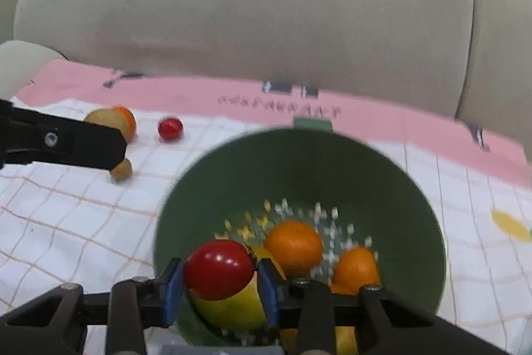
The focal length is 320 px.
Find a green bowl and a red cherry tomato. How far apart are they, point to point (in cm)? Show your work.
Green bowl: pixel (307, 168), depth: about 27.1 cm
Red cherry tomato: pixel (218, 269), depth: about 12.9 cm
Difference across the image: about 9.0 cm
Depth difference = 27.1 - 12.9 = 14.2 cm
Total distance = sqrt(difference across the image^2 + depth difference^2) = sqrt(9.0^2 + 14.2^2) = 16.8 cm
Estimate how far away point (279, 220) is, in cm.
29.7
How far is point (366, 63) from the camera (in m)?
0.412
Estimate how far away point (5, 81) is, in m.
0.526
